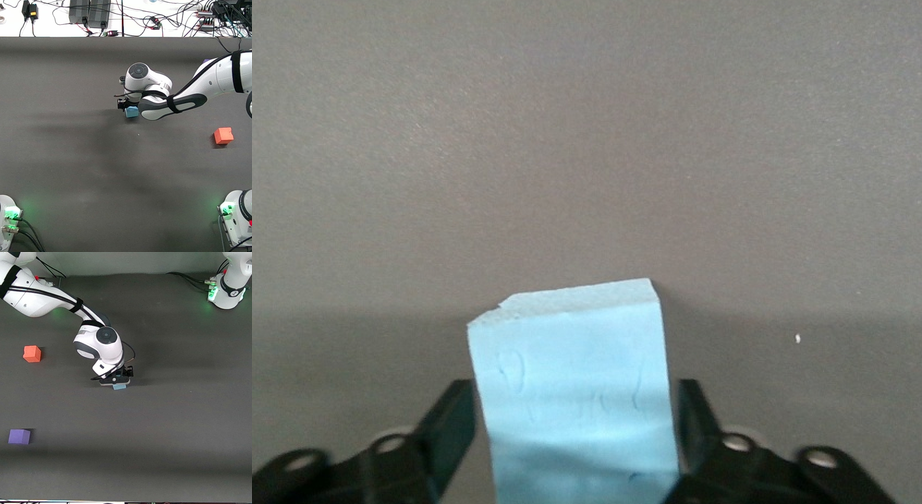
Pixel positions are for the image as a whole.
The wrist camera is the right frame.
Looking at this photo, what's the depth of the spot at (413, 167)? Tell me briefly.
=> The spot at (413, 167) sits about 17.9 cm away.
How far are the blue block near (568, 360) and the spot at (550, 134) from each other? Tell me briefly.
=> They're about 9.3 cm apart.
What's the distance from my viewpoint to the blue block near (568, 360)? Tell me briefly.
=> Approximately 13.2 cm.
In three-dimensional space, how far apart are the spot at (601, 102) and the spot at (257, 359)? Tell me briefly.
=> Around 18.6 cm.
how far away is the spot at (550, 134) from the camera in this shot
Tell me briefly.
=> Looks like 17.5 cm.
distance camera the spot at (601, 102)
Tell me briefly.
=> The depth is 17.3 cm.
